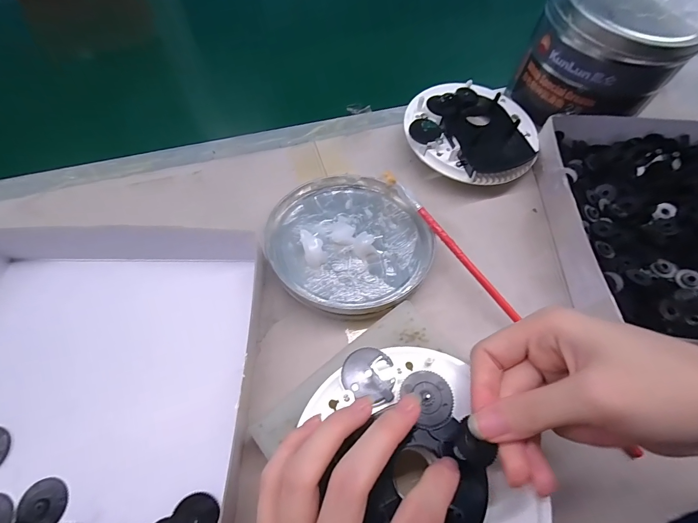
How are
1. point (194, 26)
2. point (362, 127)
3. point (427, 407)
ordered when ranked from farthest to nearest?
point (194, 26) → point (362, 127) → point (427, 407)

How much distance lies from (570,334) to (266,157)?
11.28 inches

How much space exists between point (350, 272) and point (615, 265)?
0.661 ft

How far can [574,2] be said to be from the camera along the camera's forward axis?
270 millimetres

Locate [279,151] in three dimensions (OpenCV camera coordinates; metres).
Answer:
(-0.069, -0.108, 0.333)

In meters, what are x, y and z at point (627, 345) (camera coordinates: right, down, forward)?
(0.112, 0.034, 0.136)

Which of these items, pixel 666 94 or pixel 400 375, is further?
pixel 666 94

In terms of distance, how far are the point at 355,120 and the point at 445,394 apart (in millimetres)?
286

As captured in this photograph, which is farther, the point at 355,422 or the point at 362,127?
the point at 362,127

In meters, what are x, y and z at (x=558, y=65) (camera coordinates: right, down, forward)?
(0.185, -0.174, 0.299)

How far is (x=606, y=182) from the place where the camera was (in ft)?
0.983

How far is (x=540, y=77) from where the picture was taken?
0.318 m

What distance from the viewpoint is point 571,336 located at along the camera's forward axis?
14.7cm

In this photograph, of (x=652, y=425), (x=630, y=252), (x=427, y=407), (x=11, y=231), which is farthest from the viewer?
(x=630, y=252)

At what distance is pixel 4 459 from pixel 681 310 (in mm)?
450

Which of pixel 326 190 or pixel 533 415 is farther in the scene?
pixel 326 190

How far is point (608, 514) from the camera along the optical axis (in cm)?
19.9

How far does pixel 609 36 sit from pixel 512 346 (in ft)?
0.885

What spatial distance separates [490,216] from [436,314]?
0.111 metres

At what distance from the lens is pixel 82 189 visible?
0.981ft

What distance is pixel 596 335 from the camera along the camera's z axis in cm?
14.2

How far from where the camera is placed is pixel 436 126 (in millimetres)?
306

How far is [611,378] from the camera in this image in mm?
127
